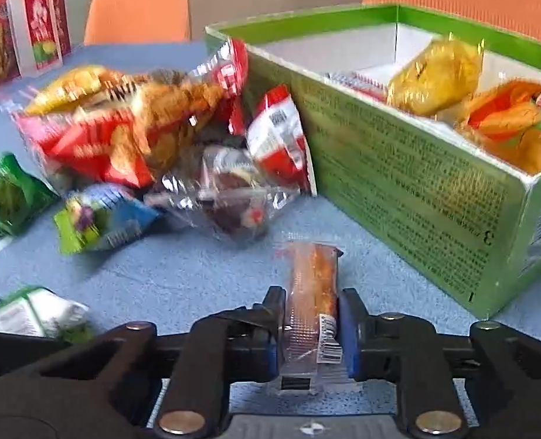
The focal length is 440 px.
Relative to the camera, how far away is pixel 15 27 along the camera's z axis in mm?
446

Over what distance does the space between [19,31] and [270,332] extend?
1.774 feet

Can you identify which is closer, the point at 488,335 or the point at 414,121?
the point at 488,335

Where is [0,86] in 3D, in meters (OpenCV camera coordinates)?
(-0.354, -0.164, 0.470)

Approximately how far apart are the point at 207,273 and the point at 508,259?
0.125 m

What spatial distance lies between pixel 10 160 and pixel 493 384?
0.799 feet

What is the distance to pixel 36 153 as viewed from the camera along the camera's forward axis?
0.211 meters

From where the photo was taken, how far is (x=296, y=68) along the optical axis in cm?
21.0

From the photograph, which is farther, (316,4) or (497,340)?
(316,4)

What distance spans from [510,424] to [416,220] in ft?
0.416

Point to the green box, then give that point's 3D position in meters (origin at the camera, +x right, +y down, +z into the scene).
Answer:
[430,190], at (0.060, -0.011, 0.157)

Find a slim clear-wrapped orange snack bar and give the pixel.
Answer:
[311,290]

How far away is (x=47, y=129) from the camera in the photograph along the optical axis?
21.8 cm

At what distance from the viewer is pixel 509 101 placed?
174 mm

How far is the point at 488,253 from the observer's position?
0.465 feet

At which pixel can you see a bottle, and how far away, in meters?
(34, 26), 0.455 meters

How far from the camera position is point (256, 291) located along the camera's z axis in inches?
7.17

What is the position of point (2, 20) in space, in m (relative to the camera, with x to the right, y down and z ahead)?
(-0.351, -0.243, 0.440)

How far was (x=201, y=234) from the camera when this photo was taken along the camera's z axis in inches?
8.49

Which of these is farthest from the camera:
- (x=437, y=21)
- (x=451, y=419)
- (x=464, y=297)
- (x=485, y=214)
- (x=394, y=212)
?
(x=437, y=21)
